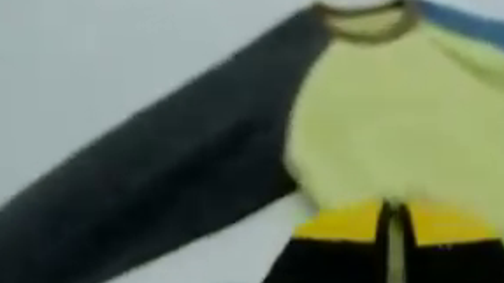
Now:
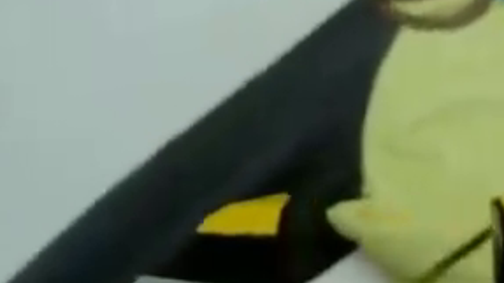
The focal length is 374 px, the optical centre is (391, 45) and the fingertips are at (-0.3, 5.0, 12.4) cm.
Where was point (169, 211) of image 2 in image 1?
[114, 187]
